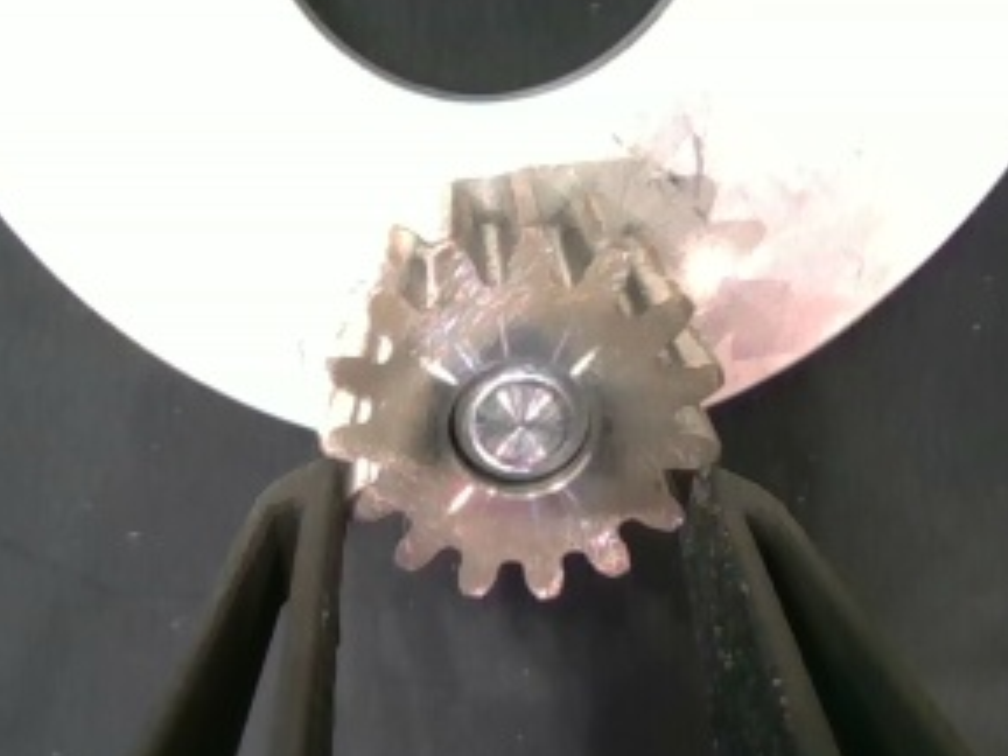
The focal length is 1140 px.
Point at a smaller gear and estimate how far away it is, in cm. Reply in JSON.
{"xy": [530, 379], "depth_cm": 11.3}
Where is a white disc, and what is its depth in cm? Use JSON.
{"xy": [201, 159], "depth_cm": 13.0}
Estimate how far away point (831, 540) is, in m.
0.162
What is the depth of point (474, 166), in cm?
12.9
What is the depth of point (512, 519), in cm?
12.0
